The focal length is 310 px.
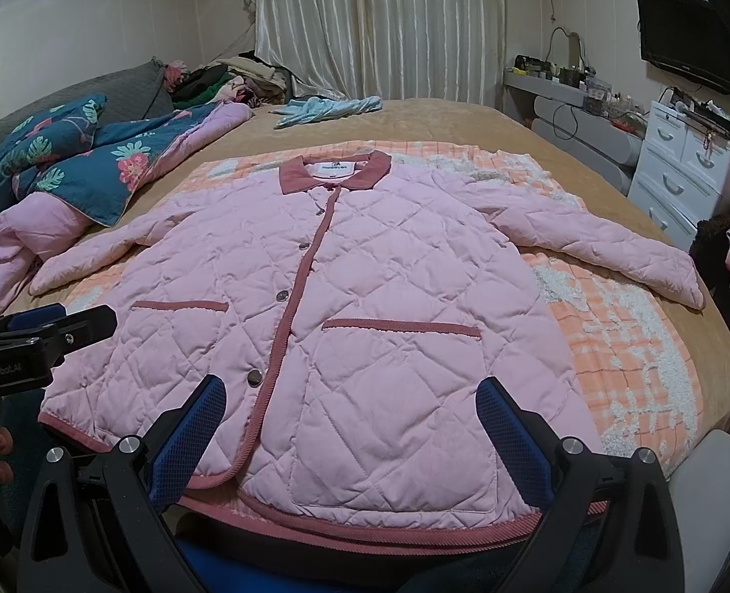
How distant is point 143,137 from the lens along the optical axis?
0.73 meters

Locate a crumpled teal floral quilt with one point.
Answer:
(77, 165)

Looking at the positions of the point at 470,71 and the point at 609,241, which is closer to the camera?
the point at 609,241

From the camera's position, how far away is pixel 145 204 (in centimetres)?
66.0

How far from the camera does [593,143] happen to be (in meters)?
1.23

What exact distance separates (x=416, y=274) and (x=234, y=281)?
0.20m

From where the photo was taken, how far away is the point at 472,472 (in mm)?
170

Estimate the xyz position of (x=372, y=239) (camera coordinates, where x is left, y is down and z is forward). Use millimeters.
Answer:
(-10, -72, 387)

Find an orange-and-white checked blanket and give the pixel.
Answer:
[626,366]

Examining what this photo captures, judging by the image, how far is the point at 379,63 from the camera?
84.58 inches

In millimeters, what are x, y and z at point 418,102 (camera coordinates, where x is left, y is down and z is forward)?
(-300, -1050, 1421)

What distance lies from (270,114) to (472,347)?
1687 millimetres

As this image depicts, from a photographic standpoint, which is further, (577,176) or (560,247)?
(577,176)

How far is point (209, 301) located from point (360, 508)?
24.7 cm

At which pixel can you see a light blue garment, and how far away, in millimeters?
[329, 109], 1115 millimeters

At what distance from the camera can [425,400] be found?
0.675ft

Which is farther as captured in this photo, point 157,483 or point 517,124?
point 517,124

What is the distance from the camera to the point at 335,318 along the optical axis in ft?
0.89

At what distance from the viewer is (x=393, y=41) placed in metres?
1.99

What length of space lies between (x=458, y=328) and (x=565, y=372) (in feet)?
0.33
